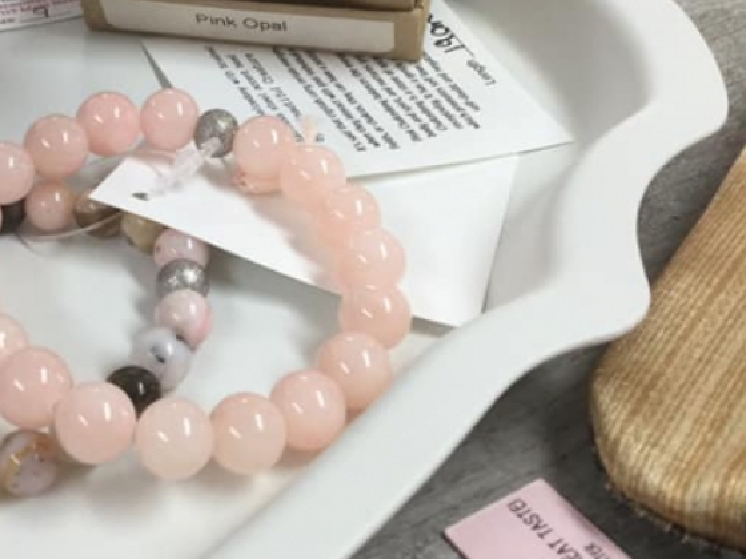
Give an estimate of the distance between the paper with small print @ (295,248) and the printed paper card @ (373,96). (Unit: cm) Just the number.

4.4

